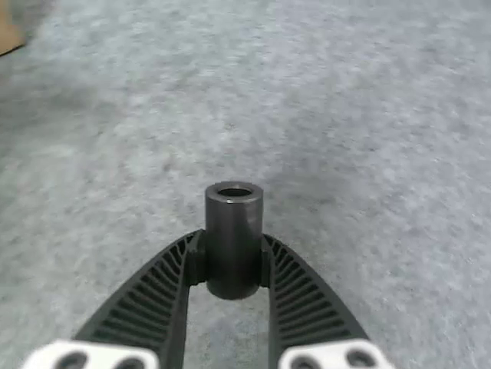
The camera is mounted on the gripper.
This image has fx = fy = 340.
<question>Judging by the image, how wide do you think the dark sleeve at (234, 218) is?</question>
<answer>1.9 centimetres.</answer>
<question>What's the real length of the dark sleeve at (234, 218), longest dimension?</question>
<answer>4.4 centimetres.</answer>
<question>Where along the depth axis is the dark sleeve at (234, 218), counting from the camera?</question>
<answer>11.7 centimetres.</answer>
